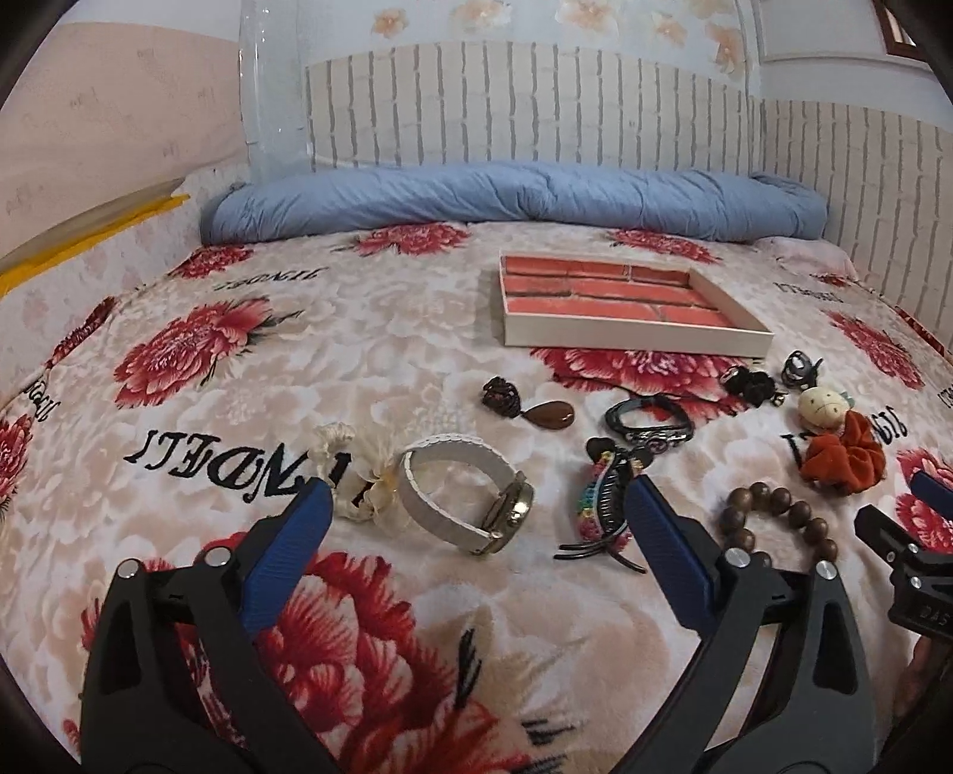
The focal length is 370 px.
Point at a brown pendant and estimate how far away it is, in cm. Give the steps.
Pixel: (554, 415)
Endpoints: (522, 415), (574, 415)
Apparent size = 574 - 522 = 52 px
True size ≈ 4.0 cm
Depth = focal length · true size / apparent size = 370 · 4.0 / 52 = 28.5 cm
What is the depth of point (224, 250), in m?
0.83
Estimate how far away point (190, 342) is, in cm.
38.6
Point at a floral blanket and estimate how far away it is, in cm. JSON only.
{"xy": [173, 423], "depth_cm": 26.2}
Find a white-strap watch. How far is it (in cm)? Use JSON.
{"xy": [504, 517], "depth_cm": 17.5}
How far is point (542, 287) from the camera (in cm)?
49.0
